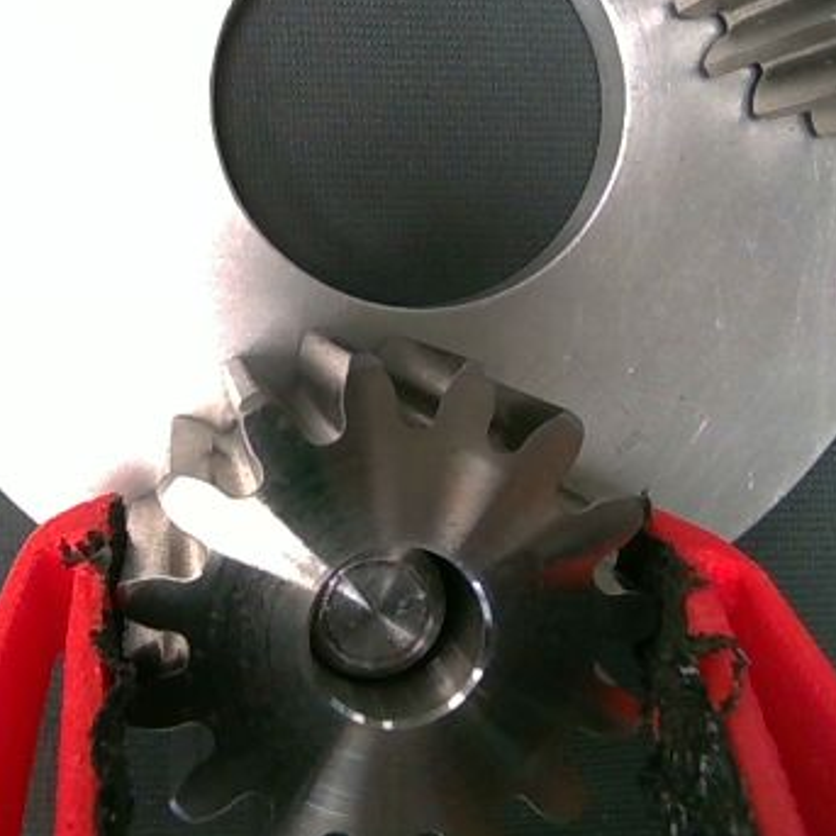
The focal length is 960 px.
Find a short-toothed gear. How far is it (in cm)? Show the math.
Pixel: (371, 591)
Opposite edges: (122, 603), (651, 617)
Size in pixels = sqrt((651 - 122)^2 + (617 - 603)^2) = 529 px
Physical size ≈ 4.7 cm
Distance = focal length * physical size / size in pixels = 960 * 4.7 / 529 = 8.5 cm
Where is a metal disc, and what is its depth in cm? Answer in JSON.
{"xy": [67, 262], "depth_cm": 11.3}
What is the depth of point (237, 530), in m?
0.080
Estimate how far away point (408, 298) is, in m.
0.123
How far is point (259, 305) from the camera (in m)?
0.116
